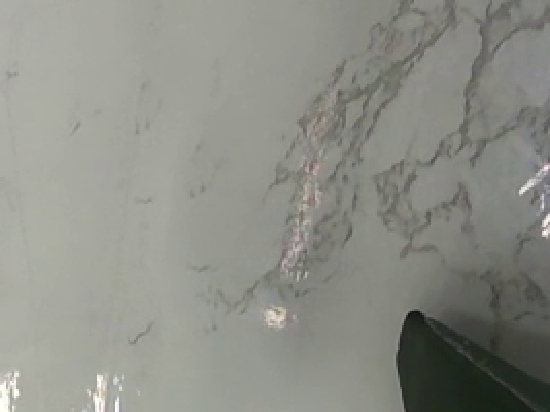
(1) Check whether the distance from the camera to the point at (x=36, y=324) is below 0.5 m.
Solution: yes
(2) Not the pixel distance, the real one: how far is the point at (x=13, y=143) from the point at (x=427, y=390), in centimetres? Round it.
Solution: roughly 16 cm
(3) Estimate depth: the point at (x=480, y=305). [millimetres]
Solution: roughly 147 mm
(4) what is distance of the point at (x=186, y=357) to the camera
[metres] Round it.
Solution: roughly 0.20 m
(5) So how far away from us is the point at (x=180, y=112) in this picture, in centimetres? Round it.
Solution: roughly 20 cm
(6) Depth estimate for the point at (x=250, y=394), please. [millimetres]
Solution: roughly 187 mm
